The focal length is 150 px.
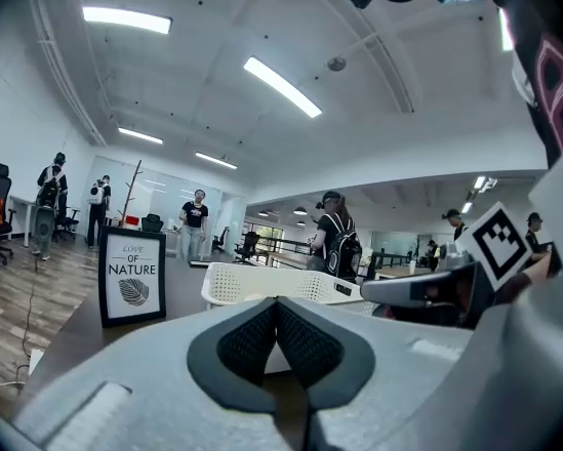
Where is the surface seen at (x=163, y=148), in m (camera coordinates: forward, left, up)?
(3.840, 3.707, 2.431)

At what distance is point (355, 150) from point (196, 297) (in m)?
3.438

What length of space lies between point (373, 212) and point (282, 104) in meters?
4.774

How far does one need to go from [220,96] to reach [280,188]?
109.54 inches

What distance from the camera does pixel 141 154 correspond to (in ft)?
11.260

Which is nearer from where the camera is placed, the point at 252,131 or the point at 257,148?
the point at 252,131

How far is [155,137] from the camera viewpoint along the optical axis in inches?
112.32

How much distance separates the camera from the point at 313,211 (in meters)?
5.624

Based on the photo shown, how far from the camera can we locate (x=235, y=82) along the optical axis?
88.97 inches

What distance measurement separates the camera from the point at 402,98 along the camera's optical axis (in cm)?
170.3

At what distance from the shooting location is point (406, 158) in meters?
2.045

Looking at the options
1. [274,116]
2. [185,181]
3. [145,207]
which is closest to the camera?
[274,116]

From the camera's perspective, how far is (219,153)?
15.741 ft

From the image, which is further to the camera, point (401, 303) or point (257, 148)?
point (257, 148)

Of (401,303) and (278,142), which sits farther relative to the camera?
(278,142)

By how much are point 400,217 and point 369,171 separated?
3465 mm

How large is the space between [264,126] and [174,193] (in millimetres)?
3322

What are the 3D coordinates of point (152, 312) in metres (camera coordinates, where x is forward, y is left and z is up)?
(0.272, 0.300, -0.206)

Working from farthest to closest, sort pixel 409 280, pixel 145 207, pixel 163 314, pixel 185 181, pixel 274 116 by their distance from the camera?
pixel 185 181 → pixel 145 207 → pixel 274 116 → pixel 163 314 → pixel 409 280

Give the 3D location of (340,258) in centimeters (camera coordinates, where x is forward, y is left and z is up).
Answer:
(130.1, -52.1, -29.4)

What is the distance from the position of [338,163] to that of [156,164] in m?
5.131

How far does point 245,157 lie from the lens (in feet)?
16.486

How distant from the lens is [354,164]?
279.2 cm
